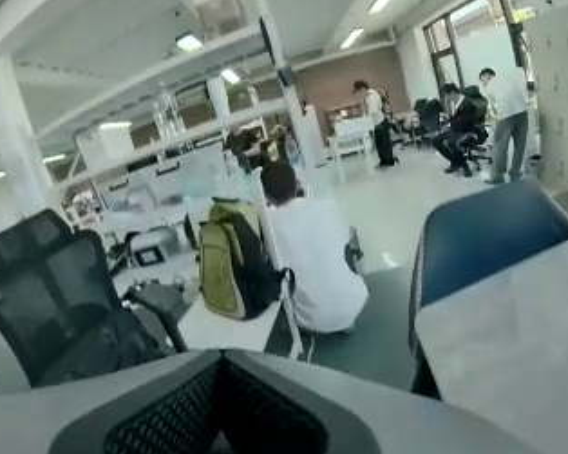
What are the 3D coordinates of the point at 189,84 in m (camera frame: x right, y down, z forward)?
(-0.691, -1.097, 1.841)

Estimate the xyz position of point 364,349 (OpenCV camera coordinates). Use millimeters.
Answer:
(383, 563, 1224)

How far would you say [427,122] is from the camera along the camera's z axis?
5.06 m

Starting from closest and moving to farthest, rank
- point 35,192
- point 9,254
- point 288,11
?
point 9,254 → point 35,192 → point 288,11

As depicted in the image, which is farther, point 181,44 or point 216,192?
point 181,44

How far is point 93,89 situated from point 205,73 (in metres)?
2.79

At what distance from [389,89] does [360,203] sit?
3.26m

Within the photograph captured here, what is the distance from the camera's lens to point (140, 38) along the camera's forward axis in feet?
8.51

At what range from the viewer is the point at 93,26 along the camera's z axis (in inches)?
74.01

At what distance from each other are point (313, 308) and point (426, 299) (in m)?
0.70

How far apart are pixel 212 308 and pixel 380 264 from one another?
1628mm

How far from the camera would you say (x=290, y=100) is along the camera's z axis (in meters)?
1.36

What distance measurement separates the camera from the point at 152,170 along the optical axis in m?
1.51

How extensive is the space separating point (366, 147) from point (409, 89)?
2112 millimetres

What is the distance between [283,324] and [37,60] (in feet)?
11.47

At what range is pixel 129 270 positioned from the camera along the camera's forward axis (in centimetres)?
186.9

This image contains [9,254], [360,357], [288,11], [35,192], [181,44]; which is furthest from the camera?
[288,11]

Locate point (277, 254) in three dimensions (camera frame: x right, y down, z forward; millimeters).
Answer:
(-23, 105, 1061)

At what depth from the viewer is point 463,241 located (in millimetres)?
492

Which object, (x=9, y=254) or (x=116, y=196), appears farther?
(x=116, y=196)

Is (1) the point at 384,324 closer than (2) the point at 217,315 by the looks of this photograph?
No

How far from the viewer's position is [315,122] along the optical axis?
570.2cm

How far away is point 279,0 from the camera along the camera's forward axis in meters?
2.88
